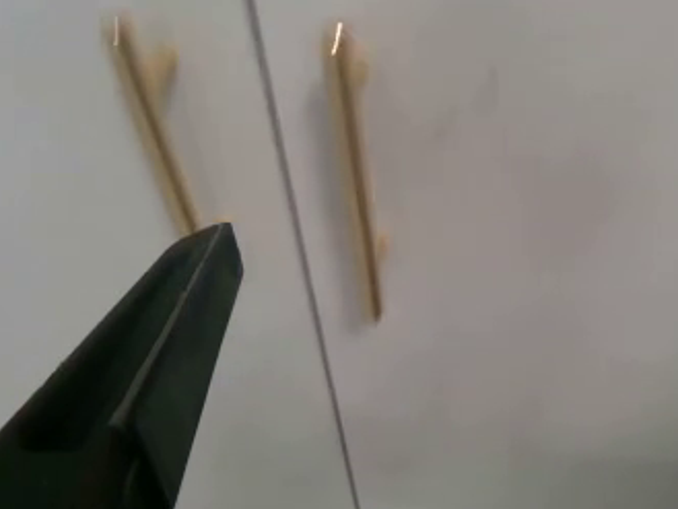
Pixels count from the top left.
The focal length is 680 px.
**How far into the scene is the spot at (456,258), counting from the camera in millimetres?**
roughly 319 mm

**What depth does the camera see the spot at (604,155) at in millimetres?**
roughly 263 mm

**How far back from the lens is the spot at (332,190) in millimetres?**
roughly 306 mm

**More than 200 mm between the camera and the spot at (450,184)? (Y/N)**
Y

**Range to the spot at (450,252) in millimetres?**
roughly 318 mm

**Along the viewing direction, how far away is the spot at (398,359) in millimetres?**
roughly 384 mm

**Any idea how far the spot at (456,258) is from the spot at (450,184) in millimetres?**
roughly 45 mm

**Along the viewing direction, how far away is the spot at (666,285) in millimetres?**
roughly 305 mm

